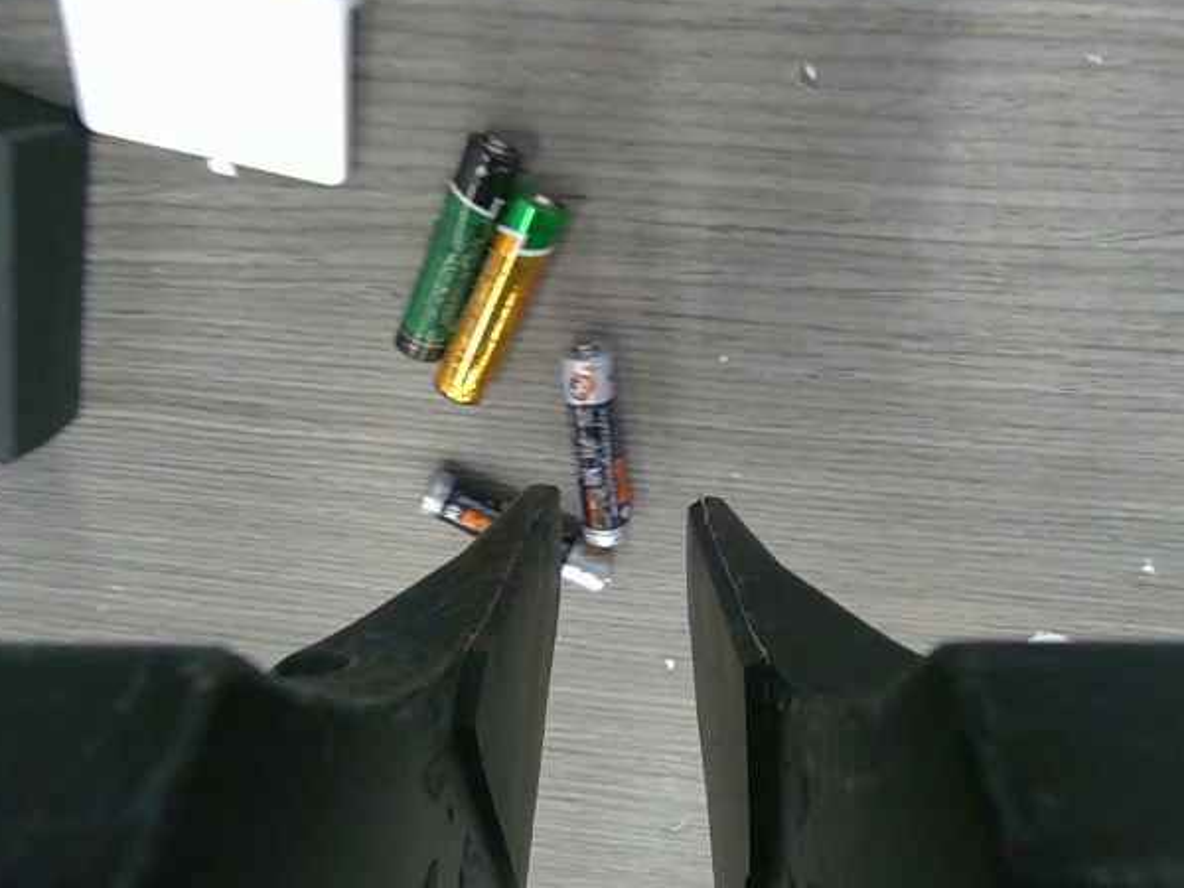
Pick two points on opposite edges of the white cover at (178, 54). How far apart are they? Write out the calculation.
True size ≈ 5.1 cm
Opposite edges: (66, 45), (353, 68)
Size in pixels = √((353 - 66)² + (68 - 45)²) = 288 px
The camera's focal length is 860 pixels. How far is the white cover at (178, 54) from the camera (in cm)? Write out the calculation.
Distance = focal length · true size / size in pixels = 860 · 5.1 / 288 = 15.2 cm
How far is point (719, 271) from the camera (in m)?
0.156
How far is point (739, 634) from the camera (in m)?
0.086
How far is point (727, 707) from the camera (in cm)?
8.7
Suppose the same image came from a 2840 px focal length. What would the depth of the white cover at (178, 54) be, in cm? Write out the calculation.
Distance = focal length · true size / size in pixels = 2840 · 5.1 / 288 = 50.3 cm
